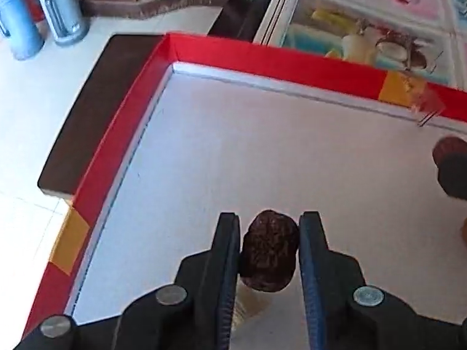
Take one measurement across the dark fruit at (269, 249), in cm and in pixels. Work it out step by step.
Physical size ~ 2.6 cm
Edge pixels: (263, 291), (275, 211)
Size in the image = sqrt((275 - 263)**2 + (291 - 211)**2) = 81 px
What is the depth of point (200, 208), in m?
0.169
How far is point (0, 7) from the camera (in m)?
1.125
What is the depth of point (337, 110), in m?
0.210
